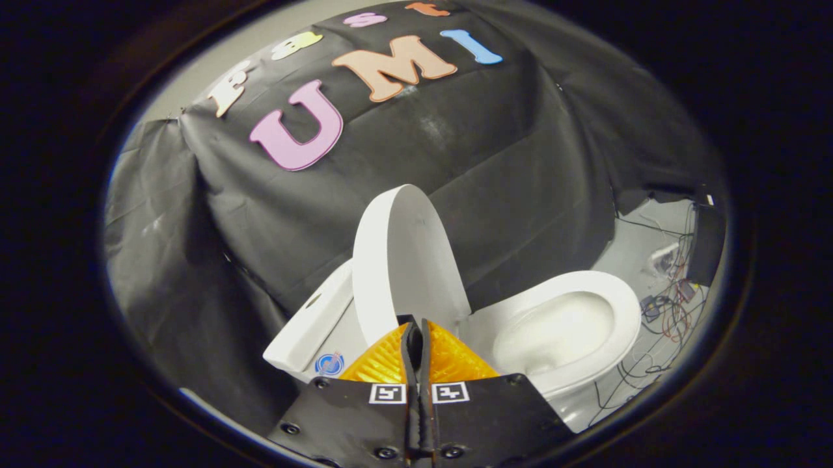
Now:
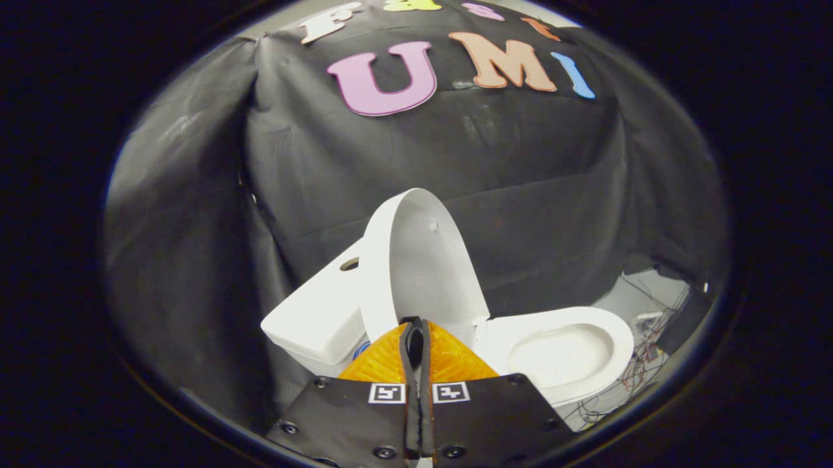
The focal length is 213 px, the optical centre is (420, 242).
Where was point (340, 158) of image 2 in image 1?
[294, 213]
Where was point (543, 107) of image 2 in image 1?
[451, 93]
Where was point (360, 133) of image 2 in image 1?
[300, 187]
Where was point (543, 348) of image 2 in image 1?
[545, 326]
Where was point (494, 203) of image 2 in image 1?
[443, 203]
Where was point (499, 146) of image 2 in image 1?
[422, 150]
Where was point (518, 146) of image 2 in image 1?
[441, 141]
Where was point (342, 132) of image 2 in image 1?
[286, 191]
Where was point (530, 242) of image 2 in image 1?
[498, 225]
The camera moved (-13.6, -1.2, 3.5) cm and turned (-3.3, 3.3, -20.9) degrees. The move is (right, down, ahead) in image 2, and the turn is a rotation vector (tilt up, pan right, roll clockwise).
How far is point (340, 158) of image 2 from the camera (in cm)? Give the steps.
Match in image 1: (294, 213)
Lens distortion: too large to triangulate
Depth ≈ 49.8 cm
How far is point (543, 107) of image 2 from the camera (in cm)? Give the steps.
Match in image 1: (451, 93)
Lens distortion: too large to triangulate
Depth ≈ 45.9 cm
